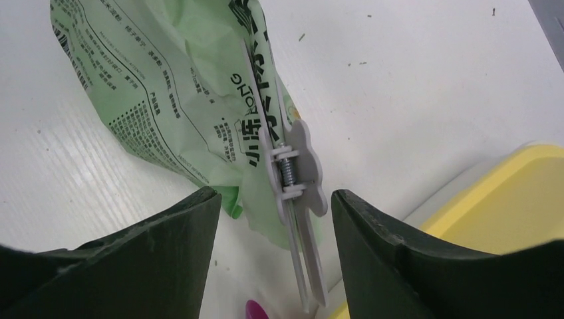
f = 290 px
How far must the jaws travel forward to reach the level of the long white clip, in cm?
approximately 1.5 centimeters
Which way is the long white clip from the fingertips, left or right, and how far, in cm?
0.8 centimeters to the right
